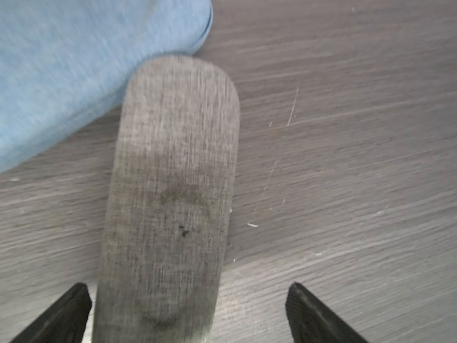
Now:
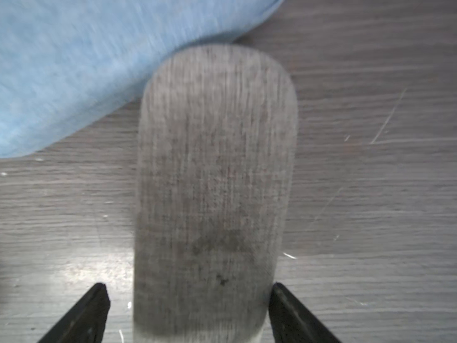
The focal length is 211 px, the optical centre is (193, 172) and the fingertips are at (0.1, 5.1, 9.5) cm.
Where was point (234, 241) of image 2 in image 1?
[194, 195]
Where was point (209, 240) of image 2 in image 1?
[174, 192]
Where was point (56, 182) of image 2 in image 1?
[33, 199]
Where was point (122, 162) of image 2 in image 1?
[97, 169]
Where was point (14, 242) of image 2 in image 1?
out of view
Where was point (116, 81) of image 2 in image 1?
[90, 94]
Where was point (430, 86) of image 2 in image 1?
[312, 83]
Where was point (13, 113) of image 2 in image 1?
out of view
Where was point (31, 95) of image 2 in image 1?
[16, 109]
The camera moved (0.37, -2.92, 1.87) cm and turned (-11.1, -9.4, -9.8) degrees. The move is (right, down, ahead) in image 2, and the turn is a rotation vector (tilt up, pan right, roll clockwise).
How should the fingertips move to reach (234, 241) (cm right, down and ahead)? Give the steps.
Same point in image 1: (194, 195)
Lens distortion: small
Without the rotation = (194, 195) rotated by (11.1, 9.4, 9.8) degrees = (228, 157)
Shift in y = 157 − 241 = -84 px
Pixels from centre = 157 − 172 = -15 px
Depth = (focal length × move down − pixels from centre × move ahead) / shift = (211 × (-2.92) − (-15) × 1.87) / (-84) = (-616.12 − (-28.05)) / (-84) = -588.07 / (-84) = 7.0 cm
Right of the camera ≈ 1.4 cm
Down from the camera ≈ 2.1 cm
Offset = (right, down, depth) − fingertips = (1.4, 2.1, 7.0) − (0.1, 5.1, 9.5) = (1.3, -3.0, -2.5) cm
Would the fingertips close on that exact spot? no
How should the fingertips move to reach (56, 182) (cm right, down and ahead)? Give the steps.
Same point in image 1: (33, 199)
Lens distortion: small
Without the rotation = (33, 199) rotated by (11.1, 9.4, 9.8) degrees = (82, 135)
Shift in y = 135 − 182 = -47 px
Pixels from centre = 135 − 172 = -37 px
Depth = (focal length × move down − pixels from centre × move ahead) / shift = (211 × (-2.92) − (-37) × 1.87) / (-47) = (-616.12 − (-69.19)) / (-47) = -546.93 / (-47) = 11.6 cm
Right of the camera = (x − centre x) × depth / focal length = (56 − 193) × 11.6 / 211 = -7.5 cm
Down from the camera = (y − centre y) × depth / focal length = (182 − 172) × 11.6 / 211 = 0.5 cm
Offset = (right, down, depth) − fingertips = (-7.5, 0.5, 11.6) − (0.1, 5.1, 9.5) = (-7.6, -4.6, 2.1) cm
Would the fingertips close on that exact spot? no
